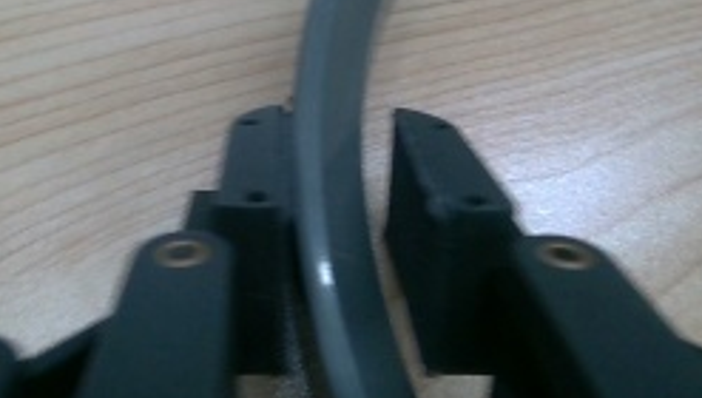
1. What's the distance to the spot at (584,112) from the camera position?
~12.7 cm
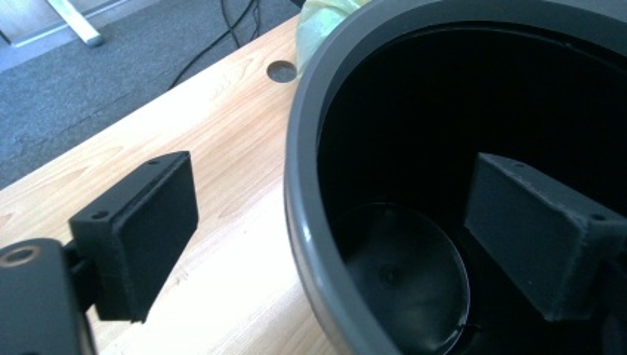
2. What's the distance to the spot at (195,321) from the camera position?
~34.4 cm
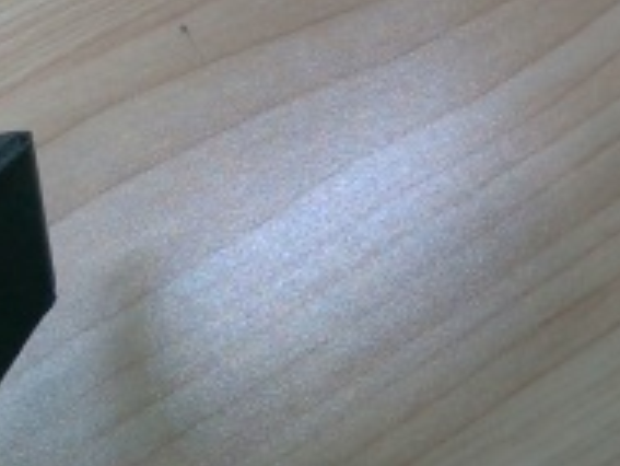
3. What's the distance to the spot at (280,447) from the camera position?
~11.0 cm
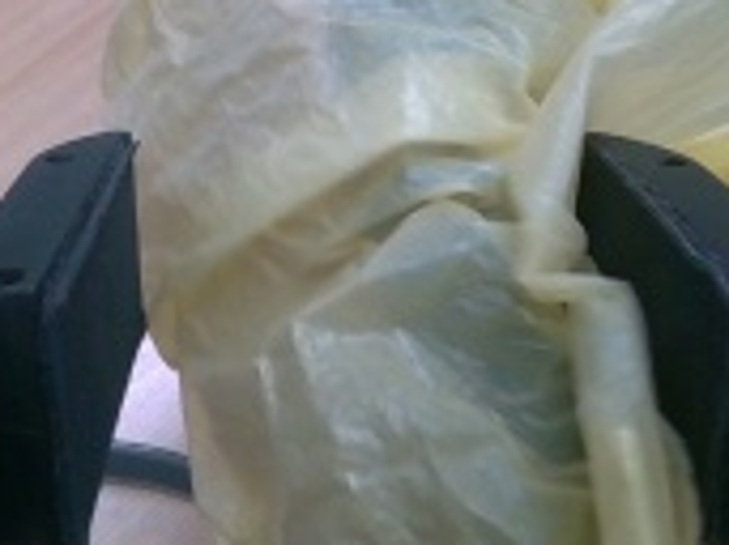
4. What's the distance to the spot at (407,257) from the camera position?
~10.3 cm
